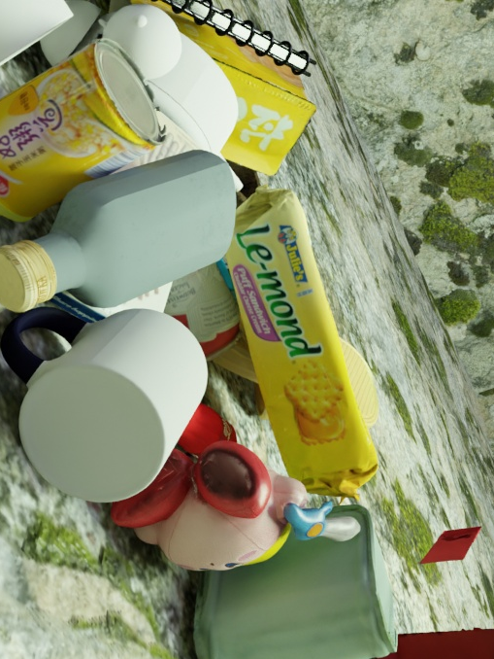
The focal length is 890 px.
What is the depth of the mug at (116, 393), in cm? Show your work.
Endpoints: (4, 358), (206, 359)
Actual span ≈ 11.3 cm
Span in pixels = √((206 - 4)² + (359 - 358)²) = 202 px
Depth = focal length × actual span / span in pixels = 890 × 11.3 / 202 = 49.8 cm
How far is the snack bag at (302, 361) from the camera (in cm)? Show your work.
Endpoints: (257, 189), (356, 498)
Actual span ≈ 25.0 cm
Span in pixels = √((356 - 257)² + (498 - 189)²) = 324 px
Depth = focal length × actual span / span in pixels = 890 × 25.0 / 324 = 68.7 cm
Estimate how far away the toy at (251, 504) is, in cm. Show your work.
Endpoints: (112, 506), (360, 529)
Actual span ≈ 15.6 cm
Span in pixels = √((360 - 112)² + (529 - 506)²) = 249 px
Depth = focal length × actual span / span in pixels = 890 × 15.6 / 249 = 55.8 cm
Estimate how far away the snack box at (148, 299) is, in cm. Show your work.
Endpoints: (191, 136), (87, 322)
Actual span ≈ 13.8 cm
Span in pixels = √((191 - 87)² + (322 - 136)²) = 213 px
Depth = focal length × actual span / span in pixels = 890 × 13.8 / 213 = 57.7 cm
